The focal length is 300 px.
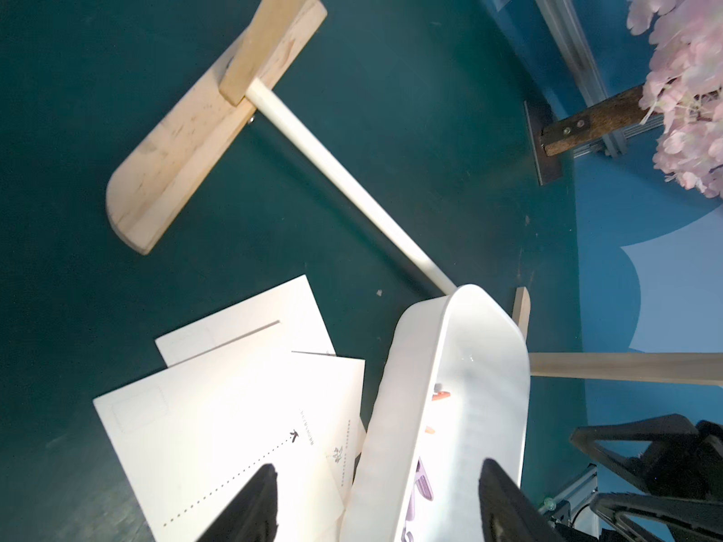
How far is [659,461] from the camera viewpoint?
204 millimetres

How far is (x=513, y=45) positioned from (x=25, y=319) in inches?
25.87

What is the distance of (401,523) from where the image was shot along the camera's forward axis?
0.173 meters

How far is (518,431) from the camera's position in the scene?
0.279 metres

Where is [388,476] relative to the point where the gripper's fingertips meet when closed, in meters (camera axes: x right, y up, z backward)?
(0.012, -0.072, -0.103)

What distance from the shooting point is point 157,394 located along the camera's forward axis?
162mm

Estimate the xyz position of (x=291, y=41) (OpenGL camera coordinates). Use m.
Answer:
(-0.047, 0.148, -0.222)

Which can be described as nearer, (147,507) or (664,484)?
(147,507)

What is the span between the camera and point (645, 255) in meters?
0.578

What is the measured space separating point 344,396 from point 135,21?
0.247 meters

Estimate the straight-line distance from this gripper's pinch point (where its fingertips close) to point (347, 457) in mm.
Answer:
156

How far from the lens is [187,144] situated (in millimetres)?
173

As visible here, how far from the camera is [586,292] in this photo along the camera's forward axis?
2.122 ft

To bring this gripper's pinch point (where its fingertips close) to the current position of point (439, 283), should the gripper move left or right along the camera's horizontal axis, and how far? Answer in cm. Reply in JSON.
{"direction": "right", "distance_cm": 7.1}

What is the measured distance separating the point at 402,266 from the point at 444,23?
301mm

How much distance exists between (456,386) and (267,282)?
0.744ft

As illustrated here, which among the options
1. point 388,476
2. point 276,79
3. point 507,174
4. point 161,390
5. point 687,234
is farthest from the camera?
point 687,234

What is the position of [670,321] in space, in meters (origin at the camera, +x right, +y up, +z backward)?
(0.597, -0.090, -0.541)

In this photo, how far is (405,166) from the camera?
0.305 metres

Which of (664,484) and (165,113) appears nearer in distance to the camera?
(165,113)

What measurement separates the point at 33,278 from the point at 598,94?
0.737 metres

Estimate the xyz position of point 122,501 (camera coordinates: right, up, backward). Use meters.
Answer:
(-0.116, -0.105, -0.149)

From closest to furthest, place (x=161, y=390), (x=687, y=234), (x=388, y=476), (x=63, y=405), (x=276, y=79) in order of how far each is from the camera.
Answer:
(x=63, y=405) < (x=161, y=390) < (x=388, y=476) < (x=276, y=79) < (x=687, y=234)

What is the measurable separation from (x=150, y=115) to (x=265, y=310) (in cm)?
11.8

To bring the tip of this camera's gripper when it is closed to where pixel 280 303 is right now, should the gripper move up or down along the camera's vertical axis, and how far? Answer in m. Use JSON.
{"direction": "up", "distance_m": 0.034}

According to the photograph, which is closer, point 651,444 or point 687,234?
point 651,444

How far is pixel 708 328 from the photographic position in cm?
50.2
